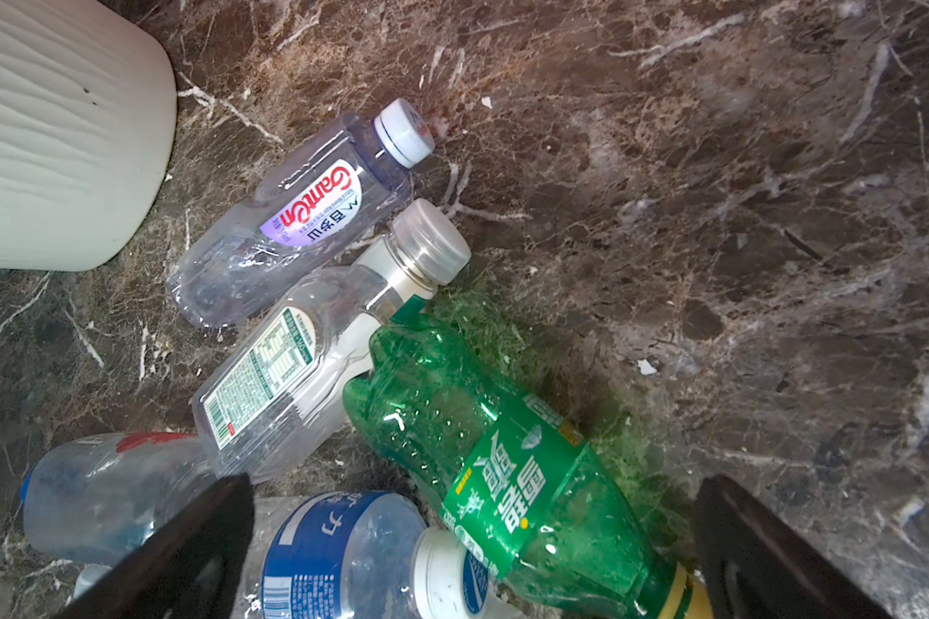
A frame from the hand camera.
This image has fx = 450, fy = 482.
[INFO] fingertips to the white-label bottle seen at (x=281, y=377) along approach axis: 10cm
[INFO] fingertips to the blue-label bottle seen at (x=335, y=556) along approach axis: 5cm
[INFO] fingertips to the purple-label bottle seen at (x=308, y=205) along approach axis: 16cm
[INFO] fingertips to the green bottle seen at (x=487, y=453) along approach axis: 5cm
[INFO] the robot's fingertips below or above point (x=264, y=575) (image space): above
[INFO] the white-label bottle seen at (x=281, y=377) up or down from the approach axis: down
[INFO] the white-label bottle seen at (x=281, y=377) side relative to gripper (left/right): left
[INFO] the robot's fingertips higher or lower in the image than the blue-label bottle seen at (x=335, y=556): higher
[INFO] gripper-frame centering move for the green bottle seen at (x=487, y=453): right by 1cm, down by 5cm
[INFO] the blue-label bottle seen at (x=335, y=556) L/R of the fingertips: left
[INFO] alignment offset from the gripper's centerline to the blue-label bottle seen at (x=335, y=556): left by 6cm, down by 11cm
